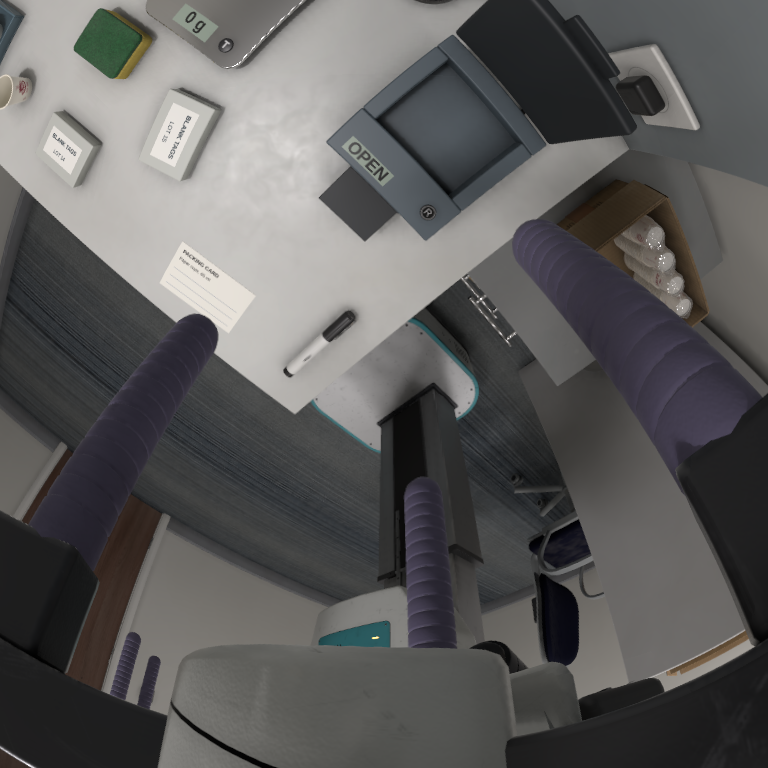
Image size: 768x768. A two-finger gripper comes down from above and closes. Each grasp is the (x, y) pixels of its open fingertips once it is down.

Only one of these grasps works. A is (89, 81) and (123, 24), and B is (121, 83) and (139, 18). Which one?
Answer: B

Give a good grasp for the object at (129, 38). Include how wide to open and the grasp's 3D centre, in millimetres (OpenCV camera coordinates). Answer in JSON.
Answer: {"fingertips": [[99, 73], [133, 12]], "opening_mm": 89, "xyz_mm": [-328, -417, 272]}

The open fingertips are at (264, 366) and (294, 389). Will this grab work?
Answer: No

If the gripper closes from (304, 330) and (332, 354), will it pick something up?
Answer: Yes

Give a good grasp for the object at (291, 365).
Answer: [[308, 334], [328, 351]]

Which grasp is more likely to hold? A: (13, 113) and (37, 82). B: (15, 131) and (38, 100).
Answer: A

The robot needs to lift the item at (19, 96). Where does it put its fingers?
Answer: [[20, 116], [28, 63]]

